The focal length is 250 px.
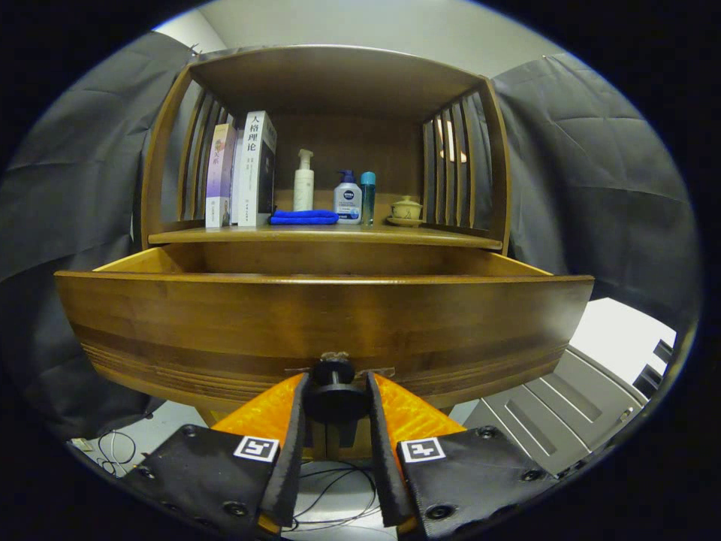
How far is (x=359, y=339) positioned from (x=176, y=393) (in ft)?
0.519

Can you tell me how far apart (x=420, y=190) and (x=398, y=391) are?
655mm

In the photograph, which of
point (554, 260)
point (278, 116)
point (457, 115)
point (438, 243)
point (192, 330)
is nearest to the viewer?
point (192, 330)

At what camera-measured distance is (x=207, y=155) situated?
37.2 centimetres

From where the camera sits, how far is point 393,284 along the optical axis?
5.18 inches

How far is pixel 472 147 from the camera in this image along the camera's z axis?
0.391 metres

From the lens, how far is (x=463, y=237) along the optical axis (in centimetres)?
34.3

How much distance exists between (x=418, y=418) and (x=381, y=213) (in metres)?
0.622

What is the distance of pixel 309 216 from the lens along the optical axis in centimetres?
46.1

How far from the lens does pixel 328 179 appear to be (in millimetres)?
606

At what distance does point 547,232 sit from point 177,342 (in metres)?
1.244

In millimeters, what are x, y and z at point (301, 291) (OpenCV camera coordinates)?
(-31, 12, 125)

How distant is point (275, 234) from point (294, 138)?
460mm

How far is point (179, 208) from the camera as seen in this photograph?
0.333 metres

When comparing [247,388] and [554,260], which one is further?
[554,260]

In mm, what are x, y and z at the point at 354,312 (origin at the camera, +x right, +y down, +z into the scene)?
(-3, 27, 133)

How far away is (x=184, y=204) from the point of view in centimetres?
34.0

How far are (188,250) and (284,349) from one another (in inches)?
12.59

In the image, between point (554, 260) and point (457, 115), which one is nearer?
point (457, 115)

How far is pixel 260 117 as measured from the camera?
0.349 metres

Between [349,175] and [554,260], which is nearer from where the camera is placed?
[349,175]

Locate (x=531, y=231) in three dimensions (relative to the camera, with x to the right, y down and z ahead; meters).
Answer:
(0.775, -0.212, 0.905)

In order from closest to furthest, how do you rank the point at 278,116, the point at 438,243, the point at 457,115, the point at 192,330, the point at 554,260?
the point at 192,330
the point at 438,243
the point at 457,115
the point at 278,116
the point at 554,260
